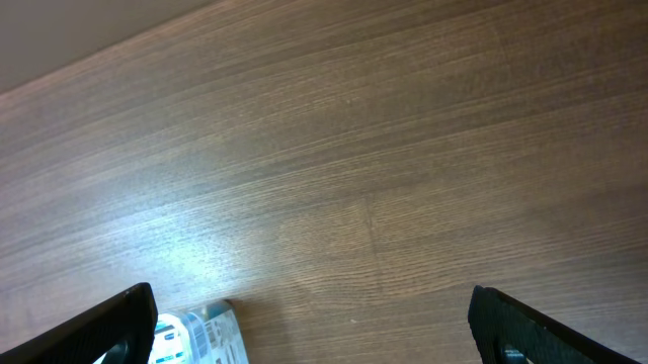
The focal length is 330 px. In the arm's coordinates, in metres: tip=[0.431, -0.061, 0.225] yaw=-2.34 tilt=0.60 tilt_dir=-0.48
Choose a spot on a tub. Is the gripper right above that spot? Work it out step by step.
Tub: pixel (208, 334)
Spot straight below the gripper: (369, 250)
Offset right in the picture ≈ -0.137 m
Offset up in the picture ≈ -0.070 m
Picture right, in the arm's axes = (cos(yaw), sin(yaw)) = (cos(-2.34), sin(-2.34)) = (-0.696, -0.718)
Picture up, in the arm's axes = (-sin(yaw), cos(yaw)) = (0.718, -0.696)
Move = offset right · picture right + offset up · picture up = -0.137 · (-0.696, -0.718) + (-0.070) · (0.718, -0.696) = (0.045, 0.147) m
New position = tip + move = (0.431, -0.061) + (0.045, 0.147) = (0.476, 0.086) m
Length of the move = √(0.045² + 0.147²) = 0.154 m
Lined up (within 0.02 m)? 0.154 ≥ 0.02, so no
